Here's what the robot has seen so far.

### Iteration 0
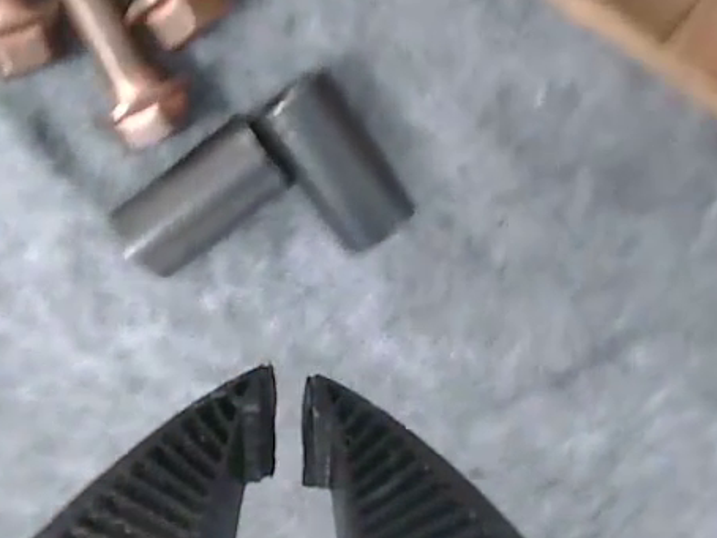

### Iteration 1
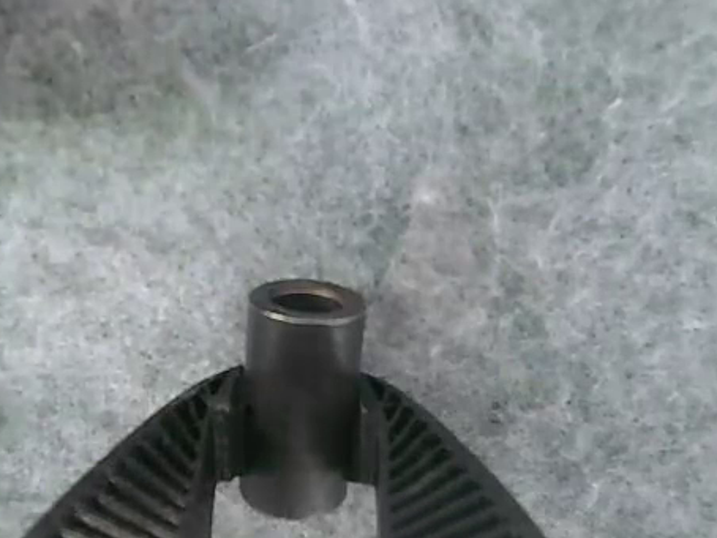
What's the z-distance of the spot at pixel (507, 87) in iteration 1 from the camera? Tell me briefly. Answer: Maybe 4.9 inches.
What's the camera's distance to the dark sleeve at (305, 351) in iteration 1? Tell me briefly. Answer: Roughly 4.2 inches from the viewpoint.

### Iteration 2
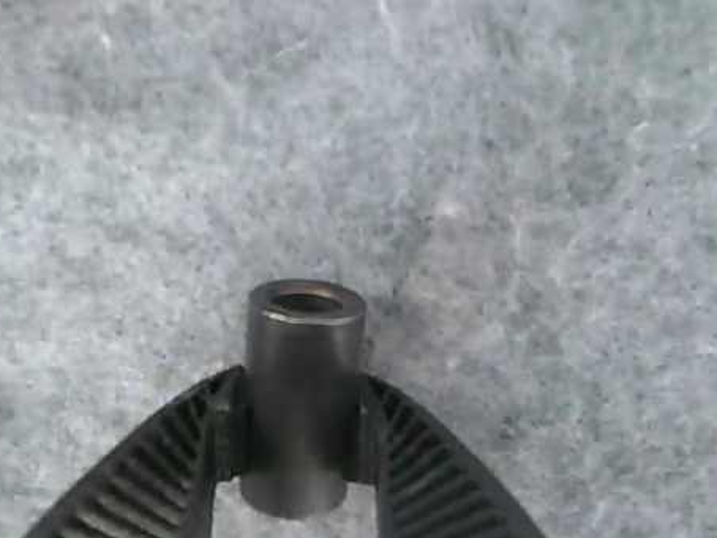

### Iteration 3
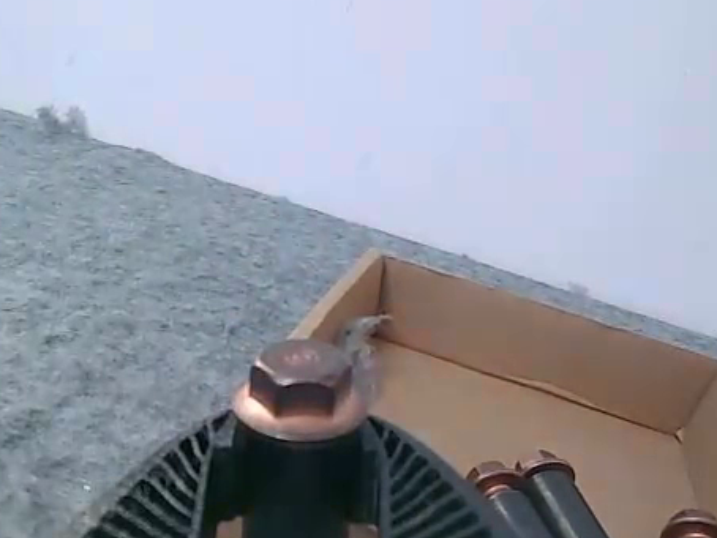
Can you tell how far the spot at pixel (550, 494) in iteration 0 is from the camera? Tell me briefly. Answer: 7.6 inches.

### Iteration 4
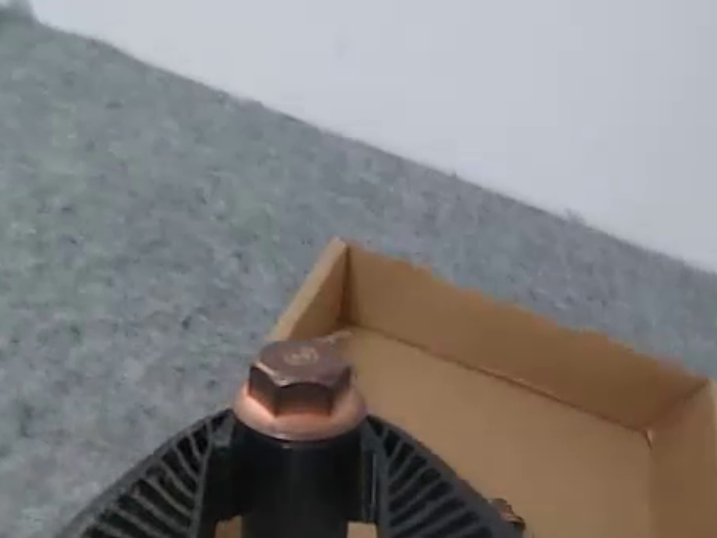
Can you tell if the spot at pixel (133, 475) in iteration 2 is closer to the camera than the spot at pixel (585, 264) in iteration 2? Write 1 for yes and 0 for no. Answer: 1
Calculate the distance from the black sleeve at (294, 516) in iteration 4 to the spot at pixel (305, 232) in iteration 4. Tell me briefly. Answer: roughly 9.9 inches
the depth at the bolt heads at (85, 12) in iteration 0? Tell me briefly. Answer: It's 5.3 inches away.
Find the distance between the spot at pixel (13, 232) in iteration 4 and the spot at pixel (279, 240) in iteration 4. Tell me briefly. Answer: Around 4.9 inches, point to point.
